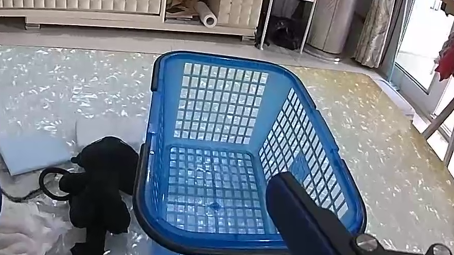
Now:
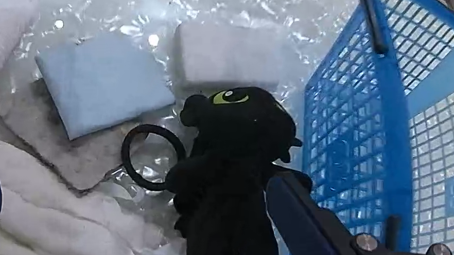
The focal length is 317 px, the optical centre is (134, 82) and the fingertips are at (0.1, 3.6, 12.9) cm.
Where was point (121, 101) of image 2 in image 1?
[41, 157]
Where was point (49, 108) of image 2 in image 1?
[1, 165]
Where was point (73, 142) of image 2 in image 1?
[13, 178]
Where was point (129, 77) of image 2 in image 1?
[46, 147]
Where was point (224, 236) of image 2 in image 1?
[97, 212]
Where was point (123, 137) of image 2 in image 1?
[40, 173]
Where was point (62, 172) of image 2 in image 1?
[6, 192]
